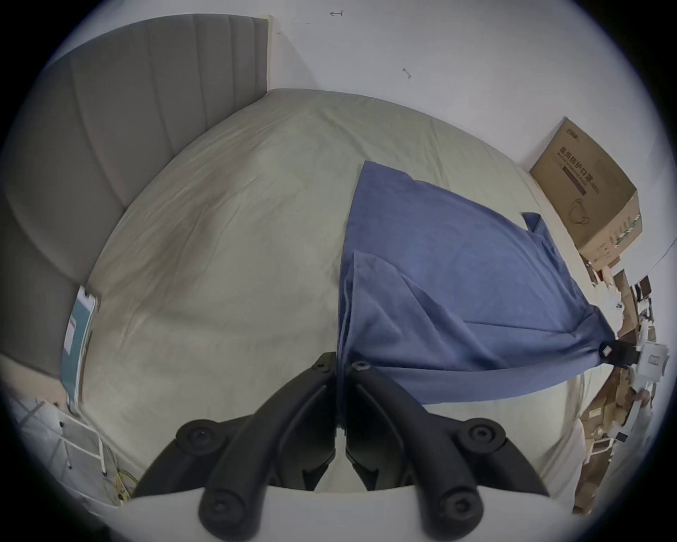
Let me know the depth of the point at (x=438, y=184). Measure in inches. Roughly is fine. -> About 13 in from the camera.
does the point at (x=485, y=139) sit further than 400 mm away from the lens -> Yes.
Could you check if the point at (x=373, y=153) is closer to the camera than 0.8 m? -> Yes.
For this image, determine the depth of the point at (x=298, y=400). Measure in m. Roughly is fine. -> It's roughly 0.06 m from the lens.
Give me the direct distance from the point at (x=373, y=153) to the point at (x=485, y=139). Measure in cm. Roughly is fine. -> They're about 88 cm apart.
